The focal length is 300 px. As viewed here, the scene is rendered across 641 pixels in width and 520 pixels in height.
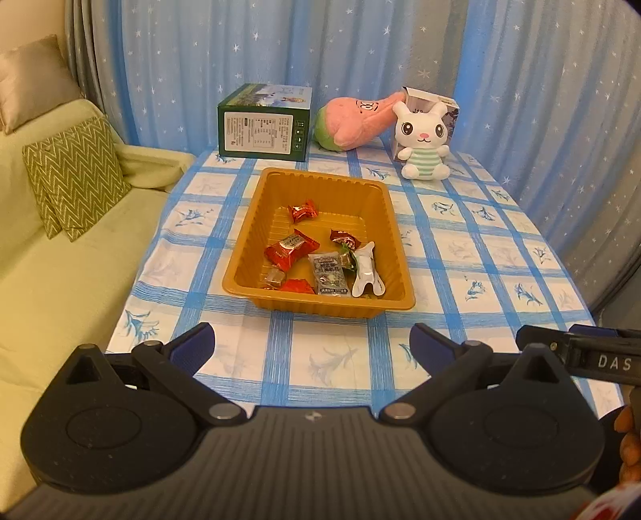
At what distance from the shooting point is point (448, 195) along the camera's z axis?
62.4cm

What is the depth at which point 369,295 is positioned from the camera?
387 millimetres

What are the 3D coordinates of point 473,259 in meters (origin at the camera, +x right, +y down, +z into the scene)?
(0.287, 0.012, 0.479)

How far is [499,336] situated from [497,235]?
0.260 meters

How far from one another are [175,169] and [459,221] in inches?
39.24

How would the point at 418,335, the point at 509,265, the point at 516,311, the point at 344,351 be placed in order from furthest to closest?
the point at 509,265 > the point at 516,311 > the point at 344,351 > the point at 418,335

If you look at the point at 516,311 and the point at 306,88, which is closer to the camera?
the point at 516,311

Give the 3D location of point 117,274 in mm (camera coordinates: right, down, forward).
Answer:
(-605, 67, 786)

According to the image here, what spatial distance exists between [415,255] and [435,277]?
2.10 inches

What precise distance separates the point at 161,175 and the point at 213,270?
2.891 feet

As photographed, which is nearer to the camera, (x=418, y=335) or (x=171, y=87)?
(x=418, y=335)

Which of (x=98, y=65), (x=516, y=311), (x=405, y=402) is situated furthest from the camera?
(x=98, y=65)

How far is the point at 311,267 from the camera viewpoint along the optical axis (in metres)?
0.428

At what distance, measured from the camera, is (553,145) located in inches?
27.11

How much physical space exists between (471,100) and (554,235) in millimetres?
674

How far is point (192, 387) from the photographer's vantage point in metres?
0.068

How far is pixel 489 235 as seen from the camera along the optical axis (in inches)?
21.07

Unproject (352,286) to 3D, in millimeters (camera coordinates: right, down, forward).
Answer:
(54, 45, 400)

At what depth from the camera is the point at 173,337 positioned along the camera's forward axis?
1.048 feet

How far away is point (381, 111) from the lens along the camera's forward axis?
2.144ft

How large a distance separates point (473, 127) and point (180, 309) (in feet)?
3.184

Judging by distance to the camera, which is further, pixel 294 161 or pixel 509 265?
pixel 294 161

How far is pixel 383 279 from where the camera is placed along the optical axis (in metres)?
0.392
